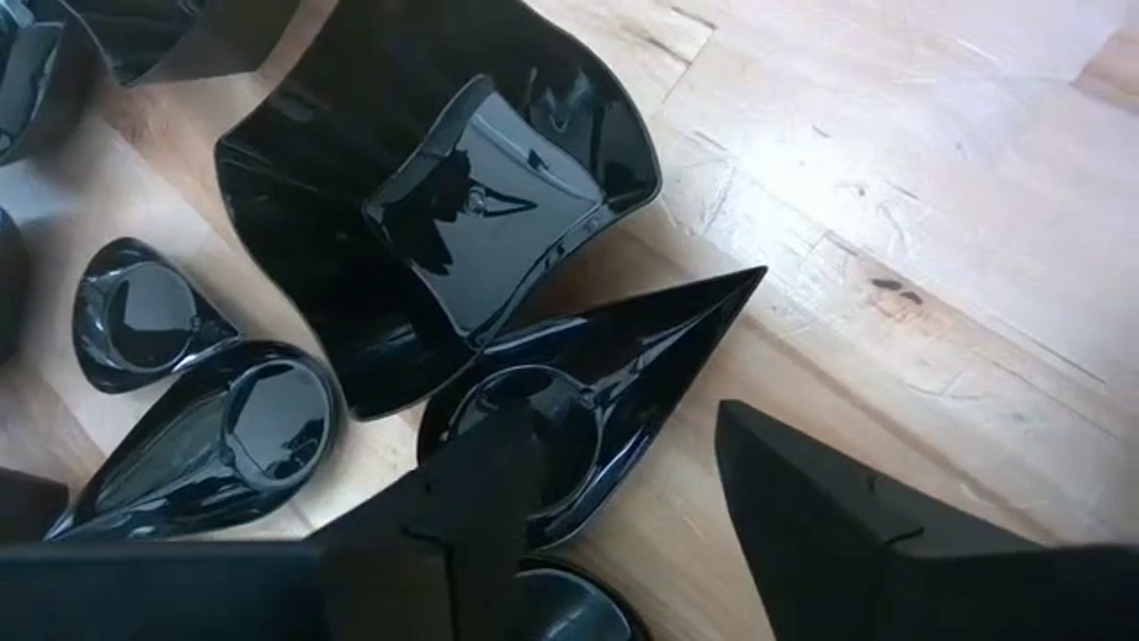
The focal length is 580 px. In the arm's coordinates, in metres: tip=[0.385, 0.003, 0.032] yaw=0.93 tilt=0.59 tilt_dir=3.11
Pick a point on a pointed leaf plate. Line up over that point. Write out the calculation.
Pointed leaf plate: at (588, 401)
Going straight down, the gripper lands at: (653, 414)
Offset right in the image ~ -0.015 m
Offset up in the image ~ 0.002 m
Image right, in the arm's axes = (cos(yaw), sin(yaw)) = (cos(0.93), sin(0.93)) = (0.598, 0.802)
Image up, in the arm's axes = (-sin(yaw), cos(yaw)) = (-0.802, 0.598)
Move = offset right * image right + offset up * image up = -0.015 * (0.598, 0.802) + 0.002 * (-0.802, 0.598) = (-0.011, -0.011) m
Target = tip + move = (0.385, 0.003) + (-0.011, -0.011) = (0.374, -0.008) m
Distance to move = sqrt((-0.011)**2 + (-0.011)**2) = 0.016 m
Lined up before the move (within 0.02 m)? 0.016 < 0.02, so yes
